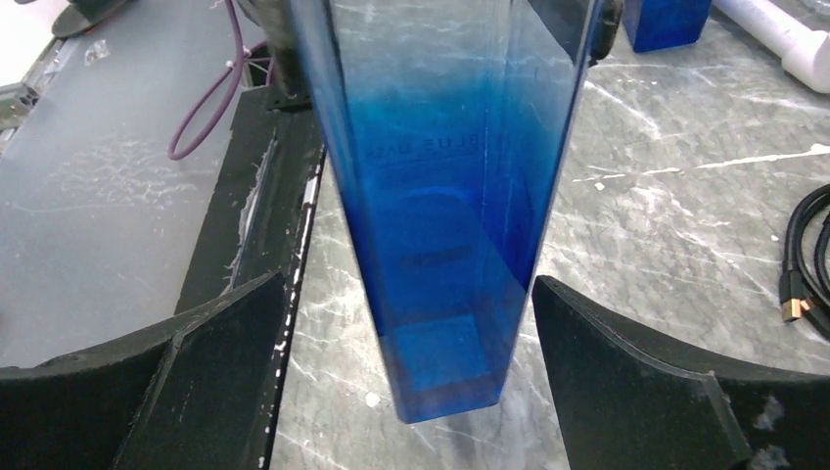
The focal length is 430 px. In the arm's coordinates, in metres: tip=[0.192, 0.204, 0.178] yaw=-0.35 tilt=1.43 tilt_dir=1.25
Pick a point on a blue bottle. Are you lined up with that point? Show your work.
Blue bottle: pixel (416, 147)
Going straight down, the gripper lands at: (406, 286)
Gap right in the picture ~ 0.018 m
Gap up in the picture ~ 0.007 m
Picture right, in the arm's axes = (cos(yaw), sin(yaw)) = (cos(-0.35), sin(-0.35)) = (0.939, -0.343)
Picture up, in the arm's axes = (-sin(yaw), cos(yaw)) = (0.343, 0.939)
Move = gap right * picture right + gap up * picture up = 0.018 * (0.939, -0.343) + 0.007 * (0.343, 0.939) = (0.019, 0.000) m
New position = tip + move = (0.192, 0.204) + (0.019, 0.000) = (0.211, 0.204) m
Length of the move = sqrt(0.019**2 + 0.000**2) = 0.019 m
Lined up (within 0.02 m)? 0.019 < 0.02, so yes
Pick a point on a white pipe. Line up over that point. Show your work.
White pipe: pixel (800, 44)
Going straight down, the gripper lands at: (406, 286)
Gap right in the picture ~ 0.286 m
Gap up in the picture ~ 0.247 m
Picture right, in the arm's axes = (cos(yaw), sin(yaw)) = (cos(-0.35), sin(-0.35)) = (0.939, -0.343)
Picture up, in the arm's axes = (-sin(yaw), cos(yaw)) = (0.343, 0.939)
Move = gap right * picture right + gap up * picture up = 0.286 * (0.939, -0.343) + 0.247 * (0.343, 0.939) = (0.353, 0.134) m
New position = tip + move = (0.192, 0.204) + (0.353, 0.134) = (0.545, 0.338) m
Length of the move = sqrt(0.353**2 + 0.134**2) = 0.378 m
Lined up to begin with (within 0.02 m)? 0.378 >= 0.02, so no
